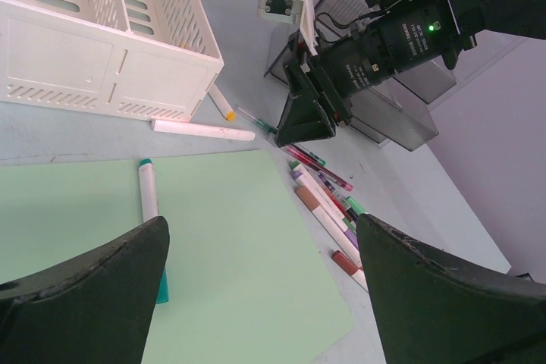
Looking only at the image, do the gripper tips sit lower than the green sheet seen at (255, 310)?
No
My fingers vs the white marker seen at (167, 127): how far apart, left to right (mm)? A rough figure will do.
Left: 94 mm
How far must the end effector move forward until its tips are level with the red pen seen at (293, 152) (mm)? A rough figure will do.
218 mm
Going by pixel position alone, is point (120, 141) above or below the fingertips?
Above
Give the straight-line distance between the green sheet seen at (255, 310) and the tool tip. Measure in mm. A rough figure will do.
157 mm
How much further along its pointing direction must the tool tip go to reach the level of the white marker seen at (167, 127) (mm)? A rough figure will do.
167 mm
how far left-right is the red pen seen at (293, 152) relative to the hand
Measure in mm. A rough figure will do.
Right: 39 mm
